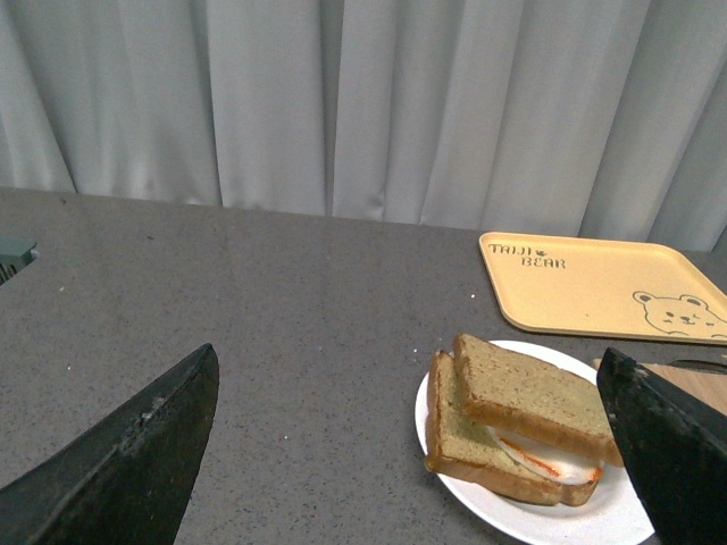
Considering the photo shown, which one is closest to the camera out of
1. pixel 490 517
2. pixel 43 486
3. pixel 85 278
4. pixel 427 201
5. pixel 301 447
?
pixel 43 486

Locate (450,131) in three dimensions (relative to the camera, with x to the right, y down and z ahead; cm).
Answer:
(12.6, -21.2, 64.9)

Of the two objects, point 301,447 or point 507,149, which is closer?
point 301,447

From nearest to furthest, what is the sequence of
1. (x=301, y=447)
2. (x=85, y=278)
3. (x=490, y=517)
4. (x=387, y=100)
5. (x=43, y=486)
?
(x=43, y=486), (x=490, y=517), (x=301, y=447), (x=85, y=278), (x=387, y=100)

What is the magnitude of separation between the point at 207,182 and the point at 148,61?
0.635ft

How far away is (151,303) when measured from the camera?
536mm

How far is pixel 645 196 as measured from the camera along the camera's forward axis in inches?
26.43

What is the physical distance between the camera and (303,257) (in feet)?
2.11

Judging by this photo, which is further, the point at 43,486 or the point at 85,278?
the point at 85,278

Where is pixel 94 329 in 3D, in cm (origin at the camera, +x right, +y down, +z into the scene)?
(-29.1, 5.5, 49.0)

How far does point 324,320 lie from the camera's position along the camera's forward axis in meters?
0.53

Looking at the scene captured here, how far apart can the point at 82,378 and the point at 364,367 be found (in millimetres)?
272

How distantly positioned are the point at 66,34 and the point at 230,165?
0.911 feet

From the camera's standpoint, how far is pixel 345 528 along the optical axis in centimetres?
32.4

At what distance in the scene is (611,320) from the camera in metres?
0.56

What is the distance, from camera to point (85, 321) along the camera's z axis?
0.50m

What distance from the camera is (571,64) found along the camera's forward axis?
0.59 metres

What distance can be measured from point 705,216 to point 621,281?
0.669 feet

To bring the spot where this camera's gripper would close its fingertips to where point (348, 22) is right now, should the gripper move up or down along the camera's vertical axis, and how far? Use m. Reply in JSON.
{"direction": "up", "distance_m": 0.345}

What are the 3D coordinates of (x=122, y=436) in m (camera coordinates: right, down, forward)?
(-0.037, 0.024, 0.069)

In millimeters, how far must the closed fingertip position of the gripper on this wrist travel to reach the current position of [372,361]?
376

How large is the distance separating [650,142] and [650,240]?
0.559 feet

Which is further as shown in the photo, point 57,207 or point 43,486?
point 57,207

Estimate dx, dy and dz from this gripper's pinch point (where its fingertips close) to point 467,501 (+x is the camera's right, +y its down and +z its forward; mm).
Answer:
(63, 138, 214)

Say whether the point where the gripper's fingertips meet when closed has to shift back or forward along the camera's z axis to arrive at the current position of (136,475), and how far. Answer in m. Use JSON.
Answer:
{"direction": "back", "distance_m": 0.032}

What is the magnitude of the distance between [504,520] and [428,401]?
4.23 inches

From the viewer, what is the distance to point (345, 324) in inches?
20.54
